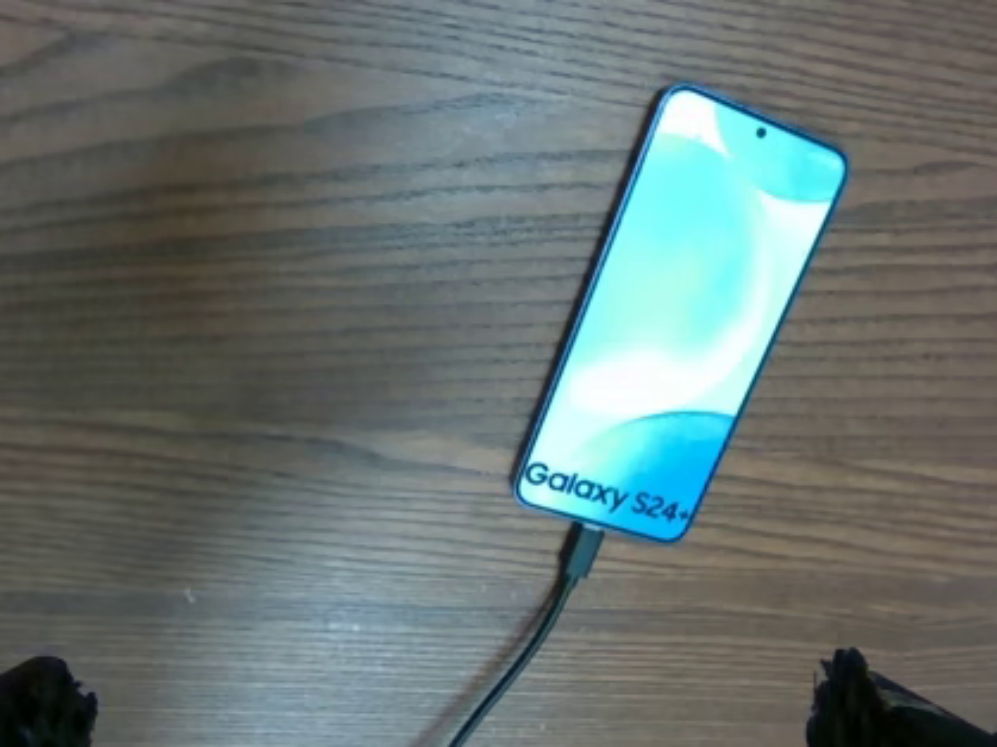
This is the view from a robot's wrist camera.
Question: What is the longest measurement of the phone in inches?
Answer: around 6.3in

